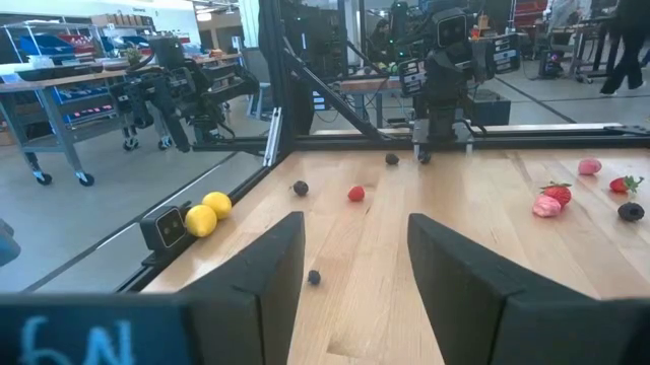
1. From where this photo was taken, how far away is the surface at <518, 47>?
About 0.50 m
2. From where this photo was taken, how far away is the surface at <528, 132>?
About 0.72 m
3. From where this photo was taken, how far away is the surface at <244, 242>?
About 0.45 m
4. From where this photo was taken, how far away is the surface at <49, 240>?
About 2.13 m
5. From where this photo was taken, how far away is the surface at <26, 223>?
About 2.41 m
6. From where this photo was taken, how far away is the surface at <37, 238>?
About 2.16 m
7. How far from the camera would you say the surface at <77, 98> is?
About 3.36 m
